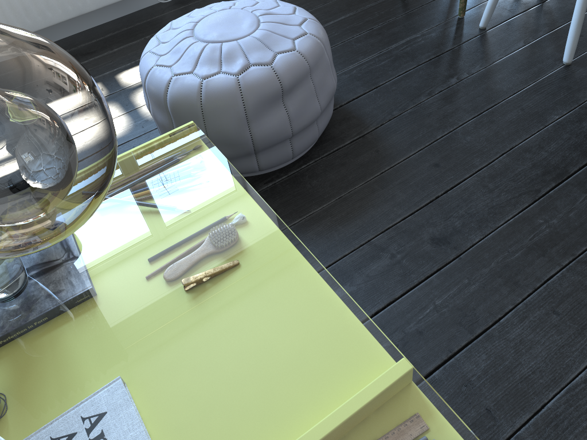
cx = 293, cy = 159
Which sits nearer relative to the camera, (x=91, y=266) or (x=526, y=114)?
(x=526, y=114)

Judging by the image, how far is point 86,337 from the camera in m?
10.2

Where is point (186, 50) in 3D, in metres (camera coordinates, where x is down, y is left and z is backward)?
(-0.31, 0.31, -1.44)

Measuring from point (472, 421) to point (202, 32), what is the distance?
118cm

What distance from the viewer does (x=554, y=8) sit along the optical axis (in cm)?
209

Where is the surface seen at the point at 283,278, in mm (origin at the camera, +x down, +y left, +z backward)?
(2451, 207, -10401)

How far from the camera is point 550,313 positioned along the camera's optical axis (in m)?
1.12

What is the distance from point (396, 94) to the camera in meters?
1.79

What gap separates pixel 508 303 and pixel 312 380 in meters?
9.59

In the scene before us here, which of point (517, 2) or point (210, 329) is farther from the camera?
point (210, 329)

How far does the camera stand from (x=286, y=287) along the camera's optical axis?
408 inches

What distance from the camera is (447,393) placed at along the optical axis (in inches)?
40.1

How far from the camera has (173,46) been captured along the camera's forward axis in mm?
1489

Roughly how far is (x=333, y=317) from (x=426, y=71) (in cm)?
891

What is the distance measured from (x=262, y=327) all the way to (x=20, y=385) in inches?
186

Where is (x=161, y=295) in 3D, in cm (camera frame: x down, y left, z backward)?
(283, 274, -1050)

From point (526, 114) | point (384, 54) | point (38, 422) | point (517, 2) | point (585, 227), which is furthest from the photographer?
point (38, 422)

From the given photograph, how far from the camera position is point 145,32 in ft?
7.87

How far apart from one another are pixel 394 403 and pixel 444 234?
9.24m

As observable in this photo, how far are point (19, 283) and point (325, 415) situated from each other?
10016mm

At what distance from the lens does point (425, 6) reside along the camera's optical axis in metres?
2.24

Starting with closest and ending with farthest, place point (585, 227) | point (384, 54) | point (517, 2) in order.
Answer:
point (585, 227) < point (384, 54) < point (517, 2)

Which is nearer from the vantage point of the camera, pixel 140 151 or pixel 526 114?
pixel 526 114
